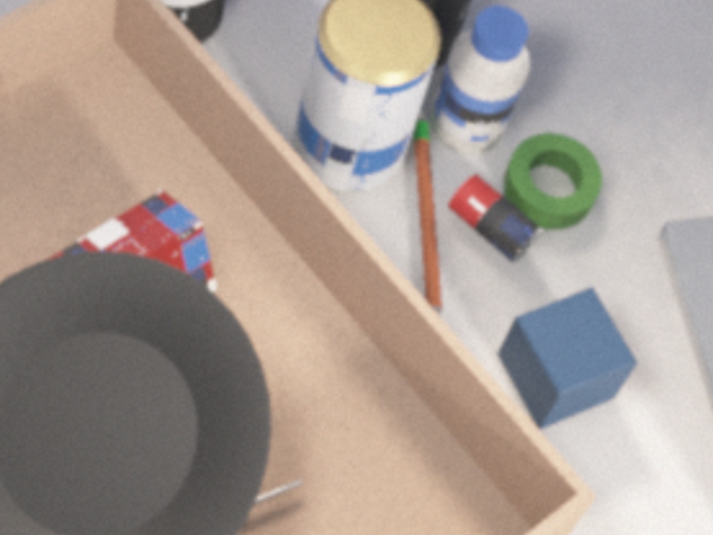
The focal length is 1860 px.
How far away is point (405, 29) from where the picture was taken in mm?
985

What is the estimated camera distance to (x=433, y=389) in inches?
39.28

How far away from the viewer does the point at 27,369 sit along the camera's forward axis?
3.020 feet

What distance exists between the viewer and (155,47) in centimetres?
105.3

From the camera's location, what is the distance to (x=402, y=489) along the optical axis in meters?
0.99

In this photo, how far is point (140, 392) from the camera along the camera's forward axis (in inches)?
35.86

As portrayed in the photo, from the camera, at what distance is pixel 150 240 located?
97.3 cm
